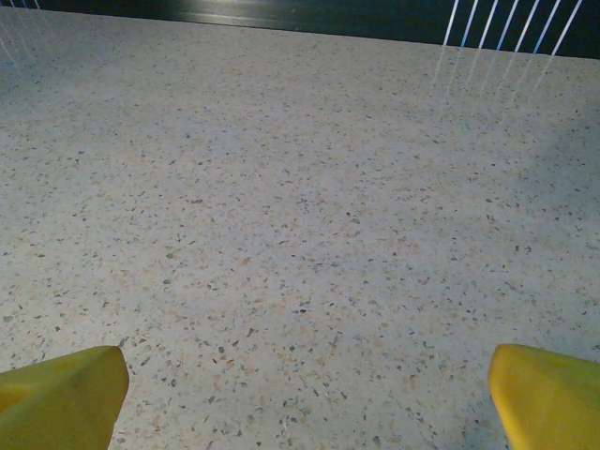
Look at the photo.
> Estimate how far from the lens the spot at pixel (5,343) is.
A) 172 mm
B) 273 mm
A
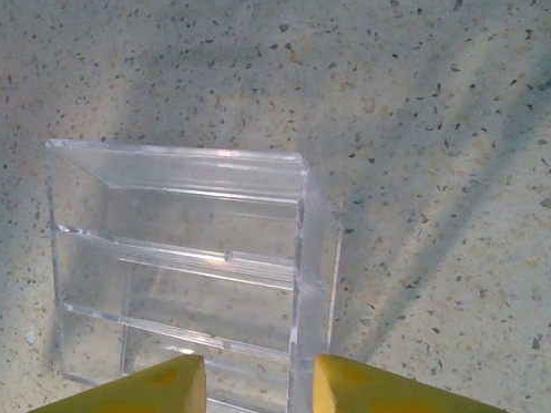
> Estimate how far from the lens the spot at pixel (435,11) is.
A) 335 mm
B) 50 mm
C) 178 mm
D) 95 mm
C
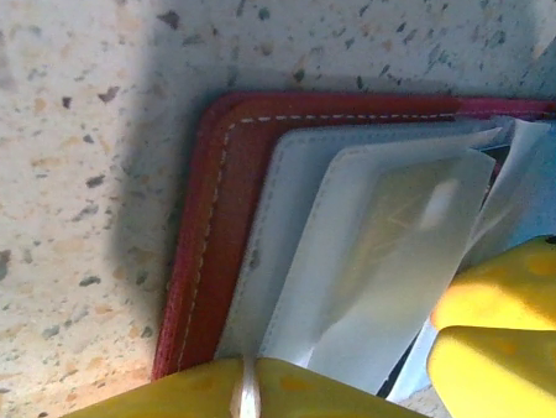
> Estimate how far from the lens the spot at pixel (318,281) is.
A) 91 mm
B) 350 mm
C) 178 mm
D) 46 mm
A
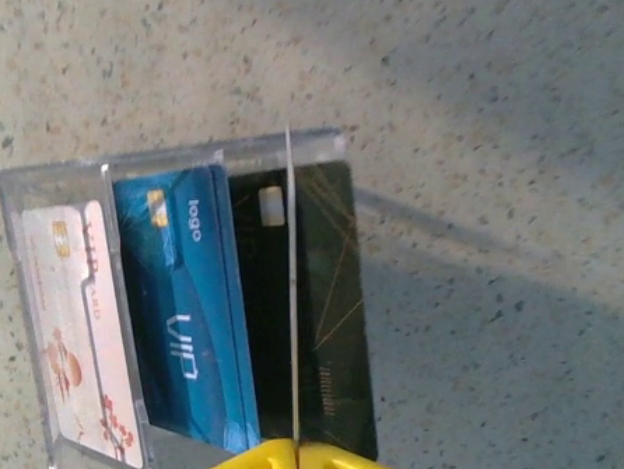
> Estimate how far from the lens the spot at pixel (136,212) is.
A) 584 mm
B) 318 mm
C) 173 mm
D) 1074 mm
C
